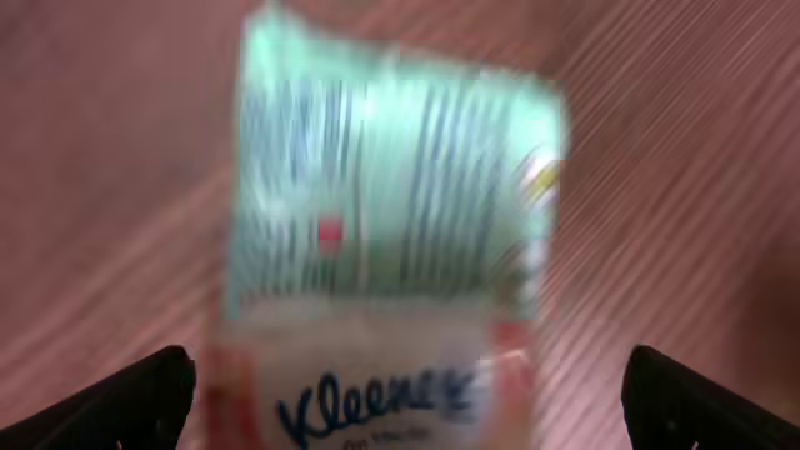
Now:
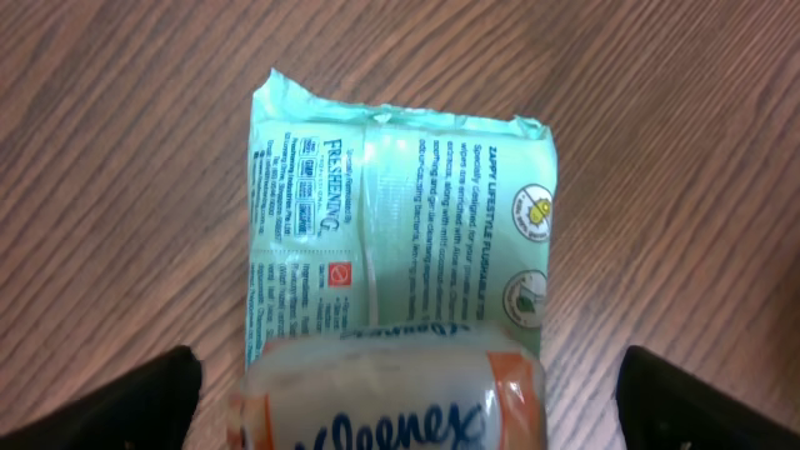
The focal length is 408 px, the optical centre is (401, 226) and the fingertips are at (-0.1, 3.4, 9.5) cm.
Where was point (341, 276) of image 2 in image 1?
[332, 236]
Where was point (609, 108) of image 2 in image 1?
[608, 91]
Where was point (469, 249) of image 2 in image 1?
[468, 214]
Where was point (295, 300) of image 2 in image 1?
[281, 256]
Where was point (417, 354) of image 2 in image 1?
[413, 315]
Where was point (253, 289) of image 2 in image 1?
[237, 244]
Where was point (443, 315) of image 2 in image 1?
[436, 280]
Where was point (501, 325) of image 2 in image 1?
[496, 296]
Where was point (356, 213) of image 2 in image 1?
[353, 169]
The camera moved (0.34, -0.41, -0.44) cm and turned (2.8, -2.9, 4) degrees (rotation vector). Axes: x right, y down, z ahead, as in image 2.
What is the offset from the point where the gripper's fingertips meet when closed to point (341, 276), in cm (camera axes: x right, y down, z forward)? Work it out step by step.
In image 1: (332, 236)
Lens distortion: small
With the camera's turn undone = (332, 236) rotated by (-2.8, 2.9, -4) degrees = (354, 260)
Parallax in y = 260 - 276 = -16 px
Pixels from centre = 260 - 226 = 34 px
Depth = (focal length * move down - pixels from centre * move ahead) / parallax = (408 * (-0.41) - 34 * (-0.44)) / (-16) = (-167.28 - (-14.96)) / (-16) = -152.32 / (-16) = 9.5 cm
Right of the camera = (x - centre x) * depth / focal length = (341 - 401) * 9.5 / 408 = -1.4 cm
Down from the camera = (y - centre y) * depth / focal length = (276 - 226) * 9.5 / 408 = 1.2 cm
Offset = (right, down, depth) - fingertips = (-1.4, 1.2, 9.5) - (-0.1, 3.4, 9.5) = (-1.3, -2.2, 0.0) cm
Would closing now pinch that exact spot? no
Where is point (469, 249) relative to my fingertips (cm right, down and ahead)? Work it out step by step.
In image 1: (468, 214)
Lens distortion: small
With the camera's turn undone = (468, 214) rotated by (-2.8, 2.9, -4) degrees = (489, 228)
Parallax in y = 228 - 249 = -21 px
Pixels from centre = 228 - 226 = 2 px
Depth = (focal length * move down - pixels from centre * move ahead) / parallax = (408 * (-0.41) - 2 * (-0.44)) / (-21) = (-167.28 - (-0.88)) / (-21) = -166.4 / (-21) = 7.9 cm
Right of the camera = (x - centre x) * depth / focal length = (469 - 401) * 7.9 / 408 = 1.3 cm
Down from the camera = (y - centre y) * depth / focal length = (249 - 226) * 7.9 / 408 = 0.4 cm
Offset = (right, down, depth) - fingertips = (1.3, 0.4, 7.9) - (-0.1, 3.4, 9.5) = (1.4, -3.0, -1.6) cm
Would closing now pinch that exact spot? no
